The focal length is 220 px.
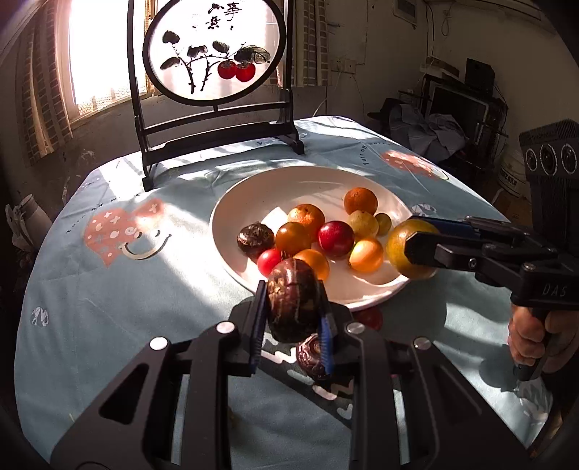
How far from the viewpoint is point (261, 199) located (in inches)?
12.55

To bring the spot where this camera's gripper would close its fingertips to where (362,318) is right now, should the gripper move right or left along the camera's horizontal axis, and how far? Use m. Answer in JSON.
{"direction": "right", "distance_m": 0.063}

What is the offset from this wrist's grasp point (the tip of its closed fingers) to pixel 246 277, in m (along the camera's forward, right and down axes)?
(0.078, -0.041, 0.011)

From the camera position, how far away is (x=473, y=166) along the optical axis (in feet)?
2.408

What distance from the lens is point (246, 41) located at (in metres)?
0.327

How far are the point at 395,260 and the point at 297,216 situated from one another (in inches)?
5.68

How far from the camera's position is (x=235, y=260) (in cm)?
22.3

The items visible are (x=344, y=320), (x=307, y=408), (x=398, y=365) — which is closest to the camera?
(x=398, y=365)

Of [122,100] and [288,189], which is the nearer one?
[288,189]

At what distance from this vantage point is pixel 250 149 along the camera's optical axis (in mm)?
513

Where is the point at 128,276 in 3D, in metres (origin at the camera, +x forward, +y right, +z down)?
(0.215, -0.197, 0.057)

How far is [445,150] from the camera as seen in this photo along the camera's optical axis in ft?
2.641

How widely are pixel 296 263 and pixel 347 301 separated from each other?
0.391 feet

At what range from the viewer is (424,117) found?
1.232 meters

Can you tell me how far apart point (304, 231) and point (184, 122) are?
1.217ft

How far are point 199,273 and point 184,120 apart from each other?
0.346 metres

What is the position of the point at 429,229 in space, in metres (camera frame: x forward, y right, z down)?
(0.117, 0.085, 0.000)

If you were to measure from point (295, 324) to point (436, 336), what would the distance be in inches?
7.21

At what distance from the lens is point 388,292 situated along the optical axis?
0.178 metres

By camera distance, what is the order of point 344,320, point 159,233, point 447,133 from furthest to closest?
point 447,133 > point 159,233 > point 344,320

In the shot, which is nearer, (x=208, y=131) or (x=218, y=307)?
(x=218, y=307)

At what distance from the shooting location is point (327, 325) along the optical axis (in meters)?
0.081

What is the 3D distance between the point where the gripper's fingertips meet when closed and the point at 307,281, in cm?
3.6

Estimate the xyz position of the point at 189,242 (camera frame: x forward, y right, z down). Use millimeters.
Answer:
(266, -129, 16)

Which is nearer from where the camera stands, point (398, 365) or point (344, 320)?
point (398, 365)

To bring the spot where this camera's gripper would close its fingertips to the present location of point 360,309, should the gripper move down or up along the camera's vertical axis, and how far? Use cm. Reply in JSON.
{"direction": "down", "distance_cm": 3.2}

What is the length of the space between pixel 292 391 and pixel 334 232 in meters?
0.159
